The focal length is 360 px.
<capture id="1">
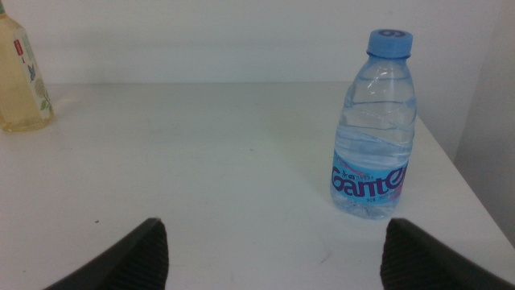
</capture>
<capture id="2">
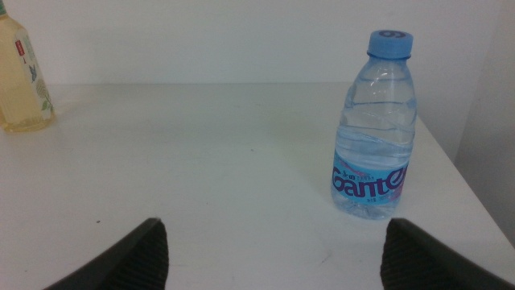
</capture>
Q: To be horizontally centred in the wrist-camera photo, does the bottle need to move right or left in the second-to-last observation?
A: left
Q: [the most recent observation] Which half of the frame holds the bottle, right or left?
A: right
